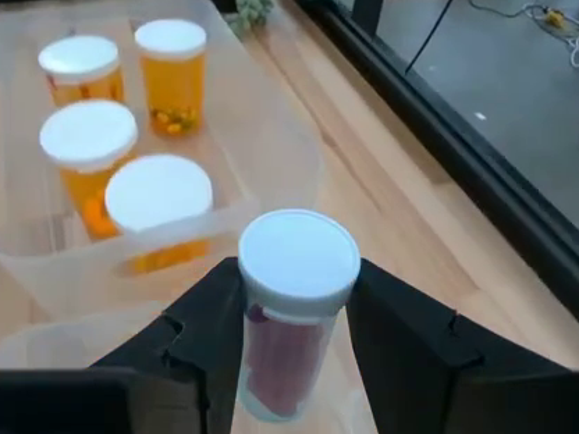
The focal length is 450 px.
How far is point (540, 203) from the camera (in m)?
0.288
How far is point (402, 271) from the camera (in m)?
0.258
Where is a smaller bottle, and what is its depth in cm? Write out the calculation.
Position in the image: (80, 60)
Opposite edges: (45, 73), (119, 66)
Size in the image = sqrt((119 - 45)**2 + (73 - 66)**2) = 74 px
True size ~ 4.1 cm
Depth = focal length * true size / size in the image = 450 * 4.1 / 74 = 24.9 cm
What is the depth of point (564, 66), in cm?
205.9
